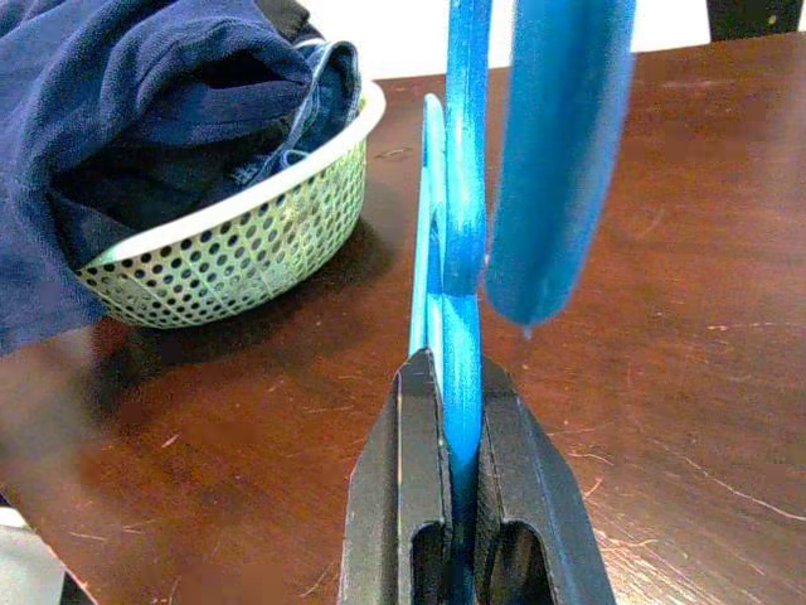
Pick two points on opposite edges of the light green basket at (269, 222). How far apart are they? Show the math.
Real size ~ 16.3 cm
Opposite edges: (120, 320), (364, 161)
Apparent size = sqrt((364 - 120)**2 + (320 - 161)**2) = 291 px
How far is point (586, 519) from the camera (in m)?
0.067
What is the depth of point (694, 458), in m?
0.178
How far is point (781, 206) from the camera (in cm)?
26.7
